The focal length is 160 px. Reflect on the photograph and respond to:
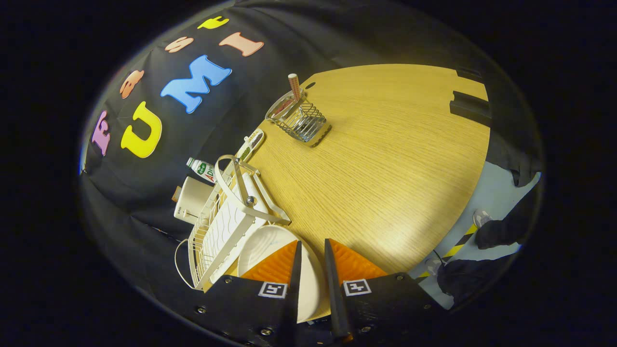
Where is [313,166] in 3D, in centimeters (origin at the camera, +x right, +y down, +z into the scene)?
(0.1, -2.6, 27.0)

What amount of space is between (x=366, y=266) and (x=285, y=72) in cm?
100.6

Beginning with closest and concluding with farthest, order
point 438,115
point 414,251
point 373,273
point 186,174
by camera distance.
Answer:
point 373,273, point 414,251, point 438,115, point 186,174

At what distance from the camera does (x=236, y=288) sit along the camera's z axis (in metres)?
0.06

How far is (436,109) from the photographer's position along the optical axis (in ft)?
0.50

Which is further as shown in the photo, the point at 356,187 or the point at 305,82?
the point at 305,82

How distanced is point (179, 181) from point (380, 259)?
3.342ft

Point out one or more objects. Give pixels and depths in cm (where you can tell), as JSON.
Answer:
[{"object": "white container", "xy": [192, 200], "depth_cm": 42.3}, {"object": "bottle", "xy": [202, 168], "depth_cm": 45.6}, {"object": "white wire dish rack", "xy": [222, 226]}, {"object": "wooden table", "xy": [385, 158], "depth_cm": 18.0}, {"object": "metal wire basket", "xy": [301, 121]}, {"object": "spoon handle", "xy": [293, 86]}]

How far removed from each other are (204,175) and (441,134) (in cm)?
64.1

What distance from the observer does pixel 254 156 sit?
1.676ft

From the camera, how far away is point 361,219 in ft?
0.53

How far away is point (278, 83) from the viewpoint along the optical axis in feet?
2.35

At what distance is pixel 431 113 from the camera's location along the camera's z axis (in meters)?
0.16

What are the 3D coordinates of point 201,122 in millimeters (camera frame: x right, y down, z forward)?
(-583, -347, 624)

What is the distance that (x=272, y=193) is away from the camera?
1.019 feet

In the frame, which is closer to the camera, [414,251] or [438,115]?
[414,251]

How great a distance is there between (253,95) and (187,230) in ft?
3.70

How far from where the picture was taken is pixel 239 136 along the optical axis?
0.77 m
